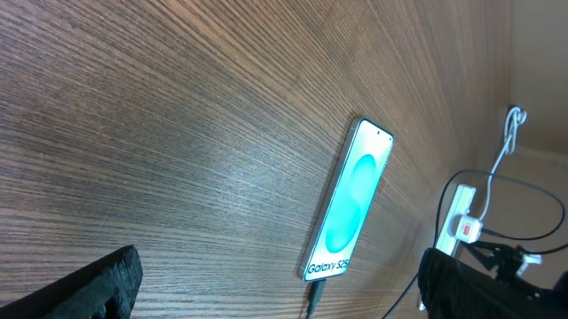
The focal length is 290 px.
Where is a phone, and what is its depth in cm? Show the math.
Location: (367, 146)
Endpoints: (319, 279), (375, 125)
Size in the image = √((375 - 319)² + (279 - 125)²) = 164 px
Actual size ≈ 14.5 cm
Distance = focal length × actual size / size in the image = 290 × 14.5 / 164 = 25.6 cm
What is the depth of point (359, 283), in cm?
35.1
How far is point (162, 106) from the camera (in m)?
0.126
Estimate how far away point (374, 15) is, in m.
0.216
